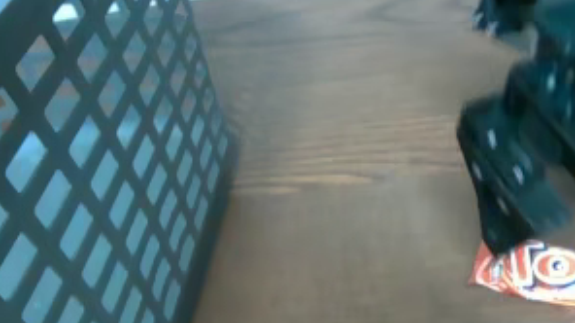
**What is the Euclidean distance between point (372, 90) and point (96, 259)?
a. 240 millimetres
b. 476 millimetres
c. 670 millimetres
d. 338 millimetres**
d

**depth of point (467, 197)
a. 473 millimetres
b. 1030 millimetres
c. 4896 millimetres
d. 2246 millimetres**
a

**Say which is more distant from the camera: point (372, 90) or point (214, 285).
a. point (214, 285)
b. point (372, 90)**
b

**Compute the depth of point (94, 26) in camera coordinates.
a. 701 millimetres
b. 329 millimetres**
b

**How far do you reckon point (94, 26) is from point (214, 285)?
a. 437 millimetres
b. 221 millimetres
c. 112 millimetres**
b

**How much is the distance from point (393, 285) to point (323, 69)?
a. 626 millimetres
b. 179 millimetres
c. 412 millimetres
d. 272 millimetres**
d

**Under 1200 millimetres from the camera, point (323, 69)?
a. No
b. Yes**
b

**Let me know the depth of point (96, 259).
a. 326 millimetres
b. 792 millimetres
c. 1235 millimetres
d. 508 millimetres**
a

